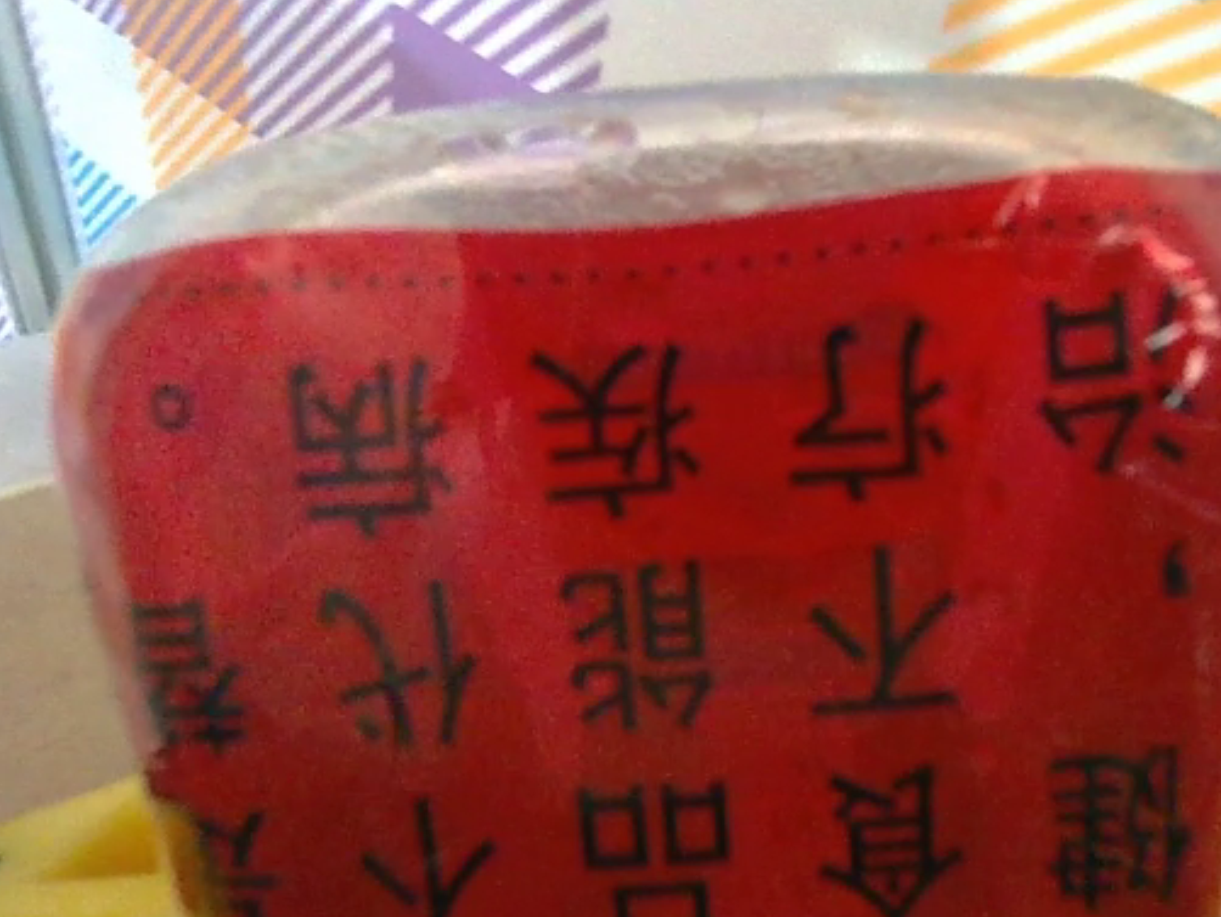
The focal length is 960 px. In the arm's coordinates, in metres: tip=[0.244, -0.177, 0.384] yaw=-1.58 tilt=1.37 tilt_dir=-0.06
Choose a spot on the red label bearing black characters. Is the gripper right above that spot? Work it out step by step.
Red label bearing black characters: at (682, 580)
Going straight down, the gripper lands at: (757, 748)
Gap right in the picture: about -0.015 m
Gap up in the picture: about -0.015 m (as if seen from straight overhead; perspective puts the point's pixel above the landing spot)
Picture right, in the arm's axes = (cos(yaw), sin(yaw)) = (cos(-1.58), sin(-1.58)) = (-0.009, -1.000)
Picture up, in the arm's axes = (-sin(yaw), cos(yaw)) = (1.000, -0.009)
Move = gap right * picture right + gap up * picture up = -0.015 * (-0.009, -1.000) + (-0.015) * (1.000, -0.009) = (-0.015, 0.015) m
Target = tip + move = (0.244, -0.177) + (-0.015, 0.015) = (0.229, -0.162) m
Length of the move = sqrt((-0.015)^2 + 0.015^2) = 0.021 m
Lined up (within 0.02 m)? 0.021 >= 0.02, so no
